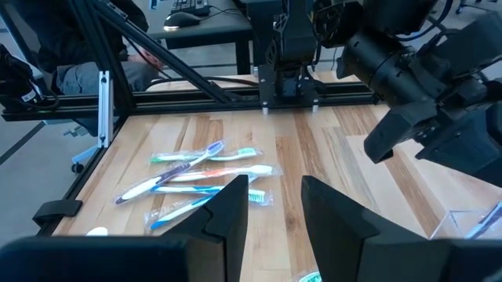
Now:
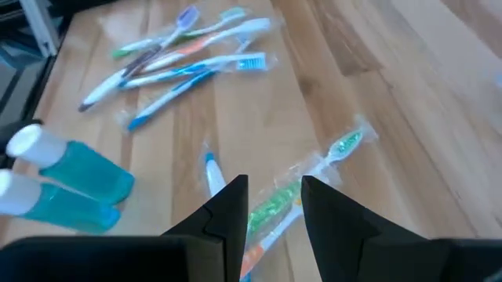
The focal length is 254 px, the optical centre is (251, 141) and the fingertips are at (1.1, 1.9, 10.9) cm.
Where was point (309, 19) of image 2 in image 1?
[301, 170]
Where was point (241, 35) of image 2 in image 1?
[250, 174]
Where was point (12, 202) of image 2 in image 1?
out of view
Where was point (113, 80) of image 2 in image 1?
[149, 184]
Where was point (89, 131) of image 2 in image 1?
[119, 221]
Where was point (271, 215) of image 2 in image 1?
out of view
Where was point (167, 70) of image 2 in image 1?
[190, 186]
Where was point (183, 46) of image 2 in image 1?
[206, 169]
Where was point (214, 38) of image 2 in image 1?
[231, 171]
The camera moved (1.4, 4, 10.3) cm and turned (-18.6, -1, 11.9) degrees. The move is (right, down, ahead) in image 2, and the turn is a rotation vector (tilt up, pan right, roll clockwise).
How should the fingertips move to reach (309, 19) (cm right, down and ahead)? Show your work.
In image 1: (301, 170)
Lens distortion: small
With the camera's turn undone = (301, 170) rotated by (18.6, 1, -11.9) degrees = (303, 75)
Disparity in y = 75 − 19 = 56 px
Pixels from centre = 75 − 141 = -66 px
Depth = (focal length × move down − pixels from centre × move ahead) ÷ disparity = (254 × 4 − (-66) × 10.3) ÷ 56 = (1016 − (-679.8)) ÷ 56 = 1695.8 ÷ 56 = 30.3 cm
Right of the camera ≈ 7.0 cm
Down from the camera ≈ -14.8 cm
From the fingertips = (right, down, depth) − fingertips = (7.0, -14.8, 30.3) − (1.1, 1.9, 10.9) = (5.9, -16.7, 19.4) cm
Would closing now pinch that exact spot? no
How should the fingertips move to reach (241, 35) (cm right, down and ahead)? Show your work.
In image 1: (250, 174)
Lens distortion: small
With the camera's turn undone = (250, 174) rotated by (18.6, 1, -11.9) degrees = (253, 90)
Disparity in y = 90 − 35 = 55 px
Pixels from centre = 90 − 141 = -51 px
Depth = (focal length × move down − pixels from centre × move ahead) ÷ disparity = (254 × 4 − (-51) × 10.3) ÷ 55 = (1016 − (-525.3)) ÷ 55 = 1541.3 ÷ 55 = 28.0 cm
Right of the camera ≈ -1.0 cm
Down from the camera ≈ -11.8 cm
From the fingertips = (right, down, depth) − fingertips = (-1.0, -11.8, 28.0) − (1.1, 1.9, 10.9) = (-2.1, -13.7, 17.1) cm
Would closing now pinch that exact spot? no
